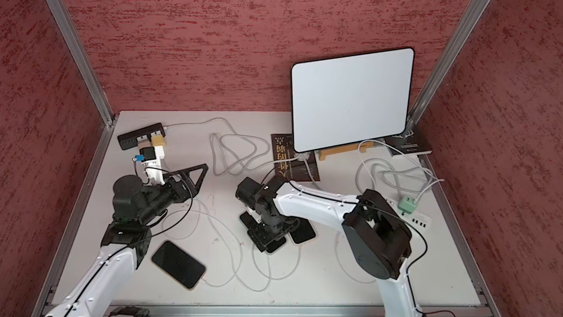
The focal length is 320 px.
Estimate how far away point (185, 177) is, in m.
0.701
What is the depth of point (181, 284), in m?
0.835
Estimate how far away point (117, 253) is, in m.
0.567
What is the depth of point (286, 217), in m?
0.856
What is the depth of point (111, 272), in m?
0.529
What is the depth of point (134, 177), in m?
0.646
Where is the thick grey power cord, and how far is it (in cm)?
(215, 164), 109.4 cm
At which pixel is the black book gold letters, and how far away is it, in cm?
(302, 168), 106.9 cm
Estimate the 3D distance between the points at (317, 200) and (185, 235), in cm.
47.3
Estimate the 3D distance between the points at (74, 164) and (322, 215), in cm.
84.1
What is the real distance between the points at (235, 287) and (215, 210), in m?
0.233
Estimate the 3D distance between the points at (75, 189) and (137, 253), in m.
0.566
